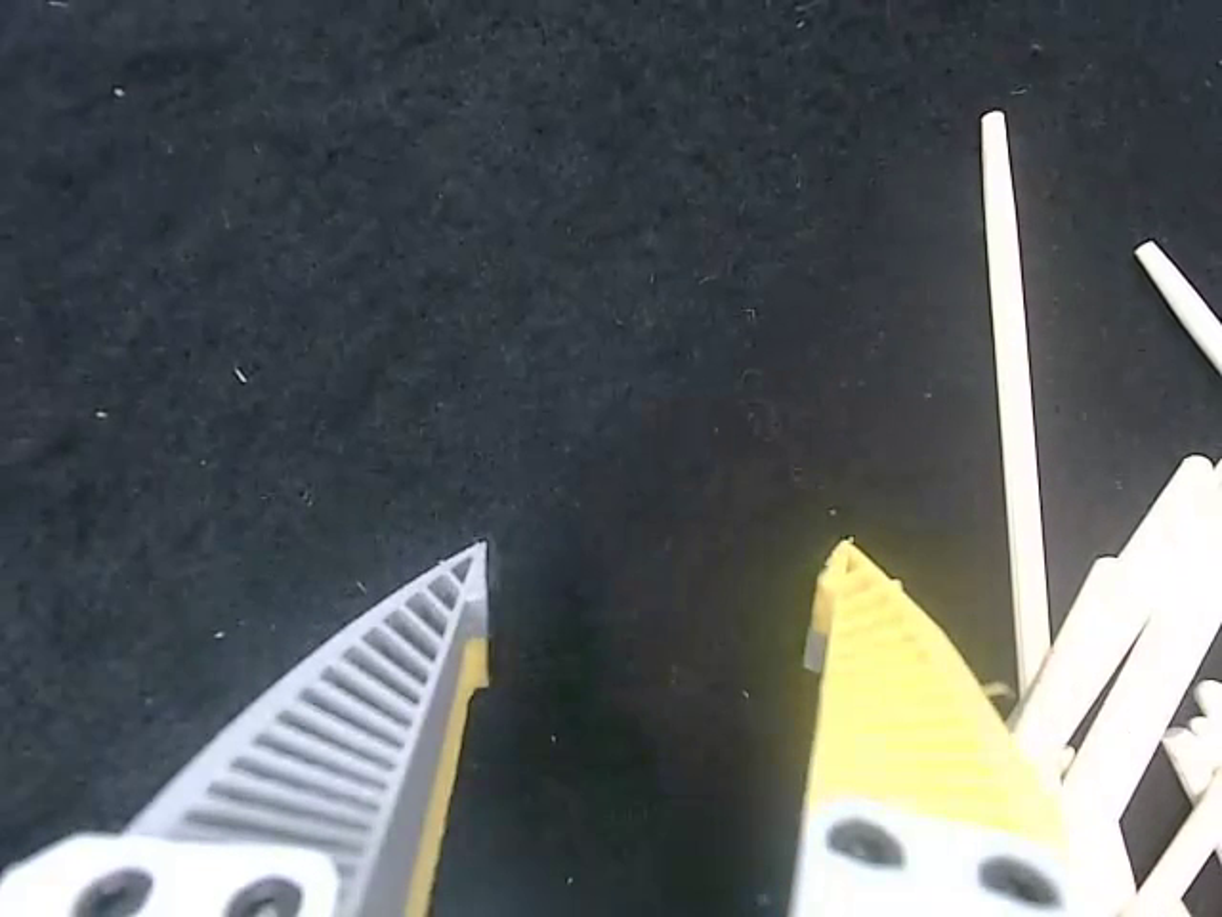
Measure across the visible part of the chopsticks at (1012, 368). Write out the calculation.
Real span ~ 11.8 cm
Edge pixels: (994, 111), (1035, 677)
Apparent span = sqrt((1035 - 994)**2 + (677 - 111)**2) = 567 px
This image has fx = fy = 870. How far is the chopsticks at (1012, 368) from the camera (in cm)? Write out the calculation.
Distance from the camera = focal length * real span / apparent span = 870 * 11.8 / 567 = 18.1 cm
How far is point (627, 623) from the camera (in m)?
0.152
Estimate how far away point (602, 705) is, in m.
0.149
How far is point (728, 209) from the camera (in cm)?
17.1
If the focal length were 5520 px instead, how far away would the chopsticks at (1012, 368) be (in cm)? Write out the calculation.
Distance from the camera = focal length * real span / apparent span = 5520 * 11.8 / 567 = 114.9 cm
